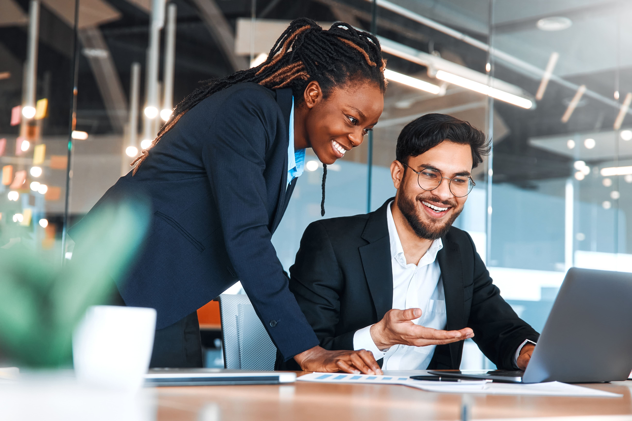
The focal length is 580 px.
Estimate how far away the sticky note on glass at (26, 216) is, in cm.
422.3
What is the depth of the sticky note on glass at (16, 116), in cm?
451.6
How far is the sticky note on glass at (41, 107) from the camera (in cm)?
457.4
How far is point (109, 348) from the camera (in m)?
0.652
